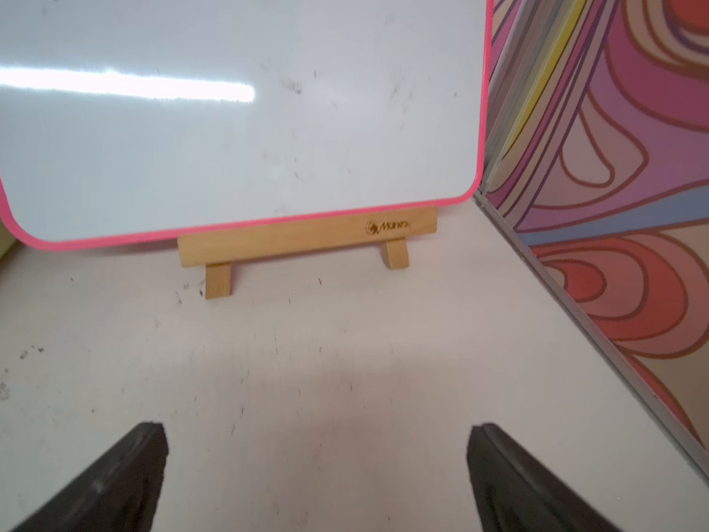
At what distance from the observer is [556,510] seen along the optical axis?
0.221ft

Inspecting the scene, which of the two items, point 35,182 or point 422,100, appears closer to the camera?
point 35,182

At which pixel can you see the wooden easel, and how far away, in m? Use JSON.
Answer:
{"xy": [306, 238], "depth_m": 0.226}

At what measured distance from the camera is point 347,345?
0.759 ft

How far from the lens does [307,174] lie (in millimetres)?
232

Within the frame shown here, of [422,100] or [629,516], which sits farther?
[422,100]

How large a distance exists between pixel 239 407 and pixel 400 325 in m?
0.129

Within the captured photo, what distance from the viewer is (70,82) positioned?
0.545ft

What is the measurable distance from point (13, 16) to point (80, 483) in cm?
22.8

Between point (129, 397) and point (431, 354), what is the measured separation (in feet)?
0.666

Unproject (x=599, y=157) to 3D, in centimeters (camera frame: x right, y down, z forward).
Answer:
(23.3, -9.8, 32.9)

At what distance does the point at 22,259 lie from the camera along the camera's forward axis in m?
0.231

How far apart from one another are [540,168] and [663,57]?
12.9 cm

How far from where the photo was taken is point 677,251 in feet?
0.905

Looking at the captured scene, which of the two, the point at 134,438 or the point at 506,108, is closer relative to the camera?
the point at 134,438

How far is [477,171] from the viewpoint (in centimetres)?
28.4

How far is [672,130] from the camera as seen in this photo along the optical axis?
0.273m

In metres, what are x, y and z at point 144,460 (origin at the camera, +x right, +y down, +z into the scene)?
(-0.057, 0.049, 0.079)
